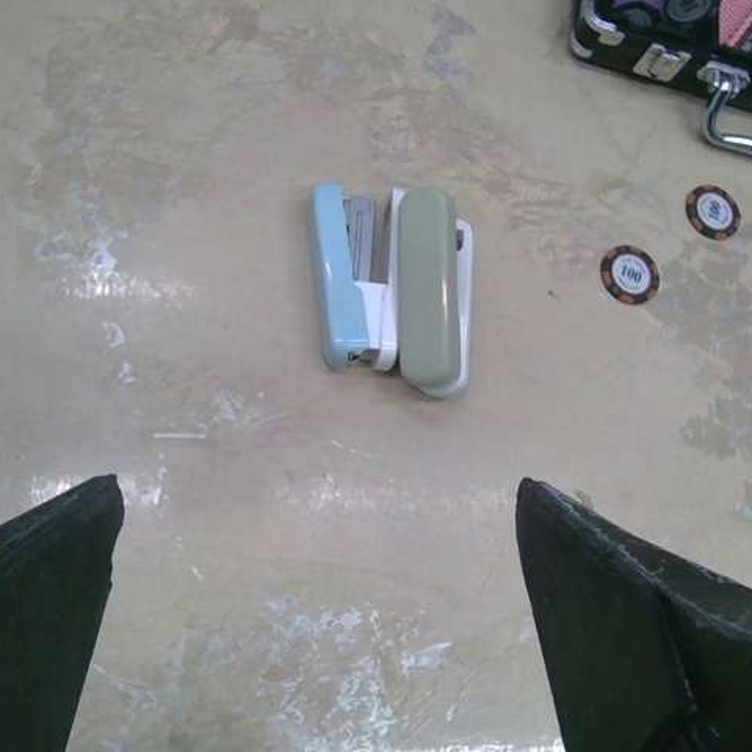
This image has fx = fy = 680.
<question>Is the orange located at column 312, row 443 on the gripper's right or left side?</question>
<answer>I don't see the orange anywhere in the frame.</answer>
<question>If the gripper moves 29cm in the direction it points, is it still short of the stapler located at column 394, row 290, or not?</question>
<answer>No.</answer>
